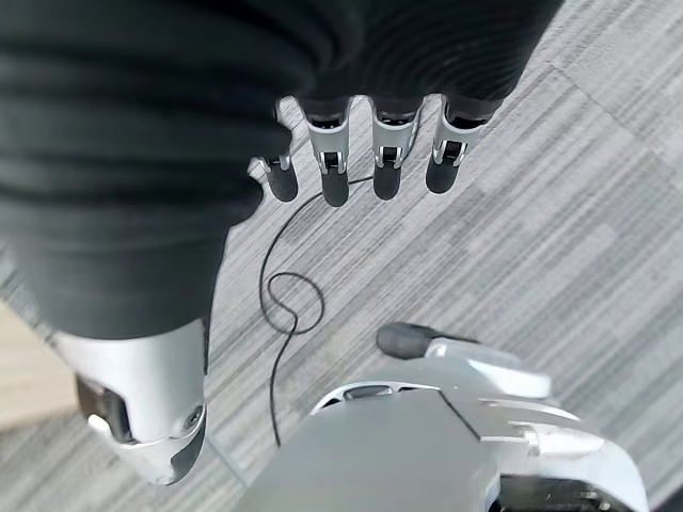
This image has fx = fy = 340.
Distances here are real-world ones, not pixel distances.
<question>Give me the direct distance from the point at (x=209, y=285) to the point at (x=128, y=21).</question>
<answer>Somewhere around 0.048 meters.</answer>
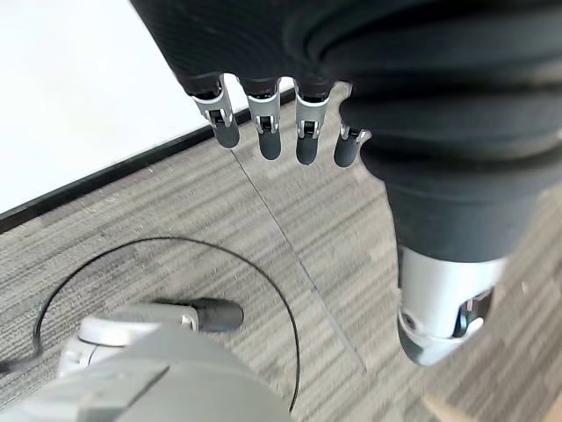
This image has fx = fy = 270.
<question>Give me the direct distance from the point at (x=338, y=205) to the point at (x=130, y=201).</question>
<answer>Somewhere around 0.474 meters.</answer>
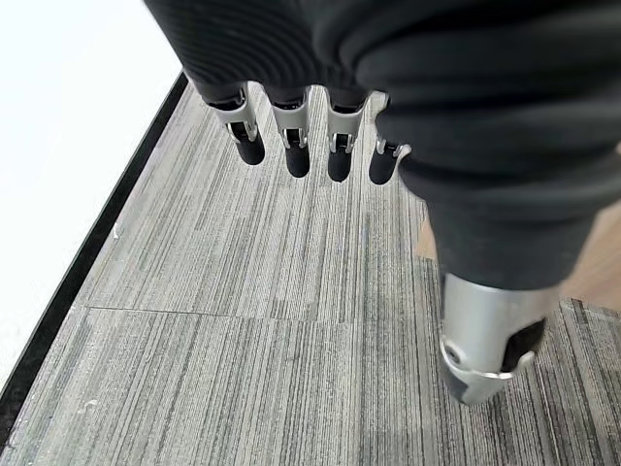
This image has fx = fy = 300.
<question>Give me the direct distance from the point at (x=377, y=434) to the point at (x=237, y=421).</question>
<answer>Somewhere around 0.239 meters.</answer>
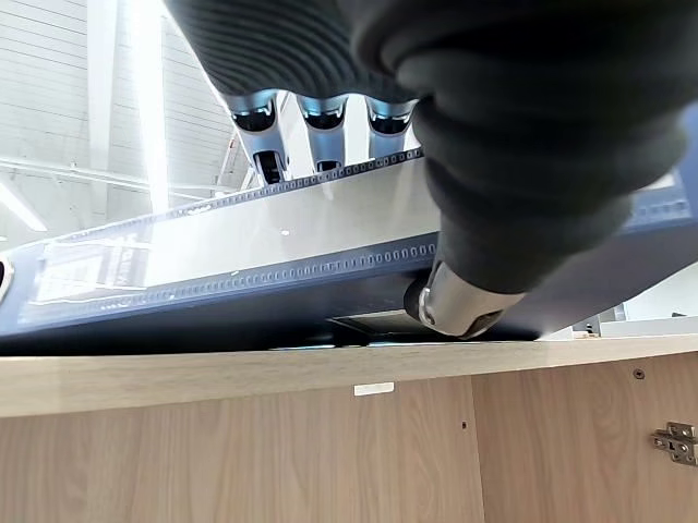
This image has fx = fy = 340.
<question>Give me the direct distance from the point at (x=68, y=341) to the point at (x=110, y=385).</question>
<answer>Somewhere around 0.046 meters.</answer>
